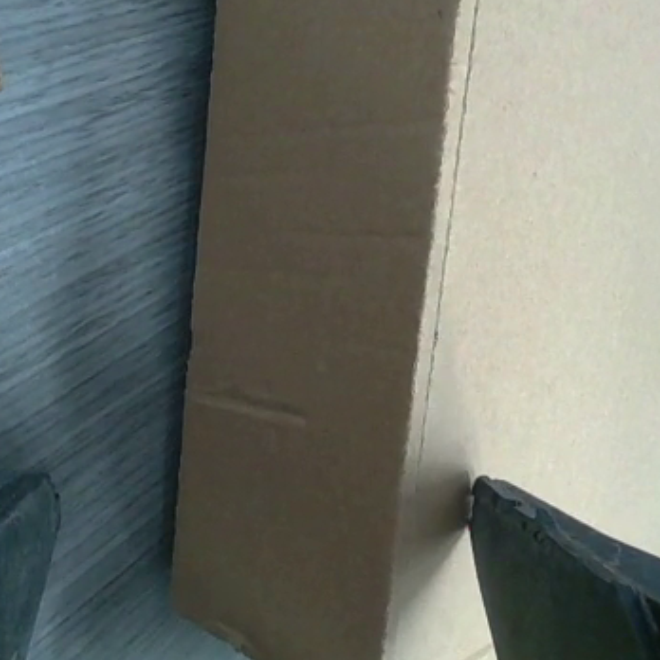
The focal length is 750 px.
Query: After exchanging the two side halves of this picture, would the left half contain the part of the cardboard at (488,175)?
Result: yes
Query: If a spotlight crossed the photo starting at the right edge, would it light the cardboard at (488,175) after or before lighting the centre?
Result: before
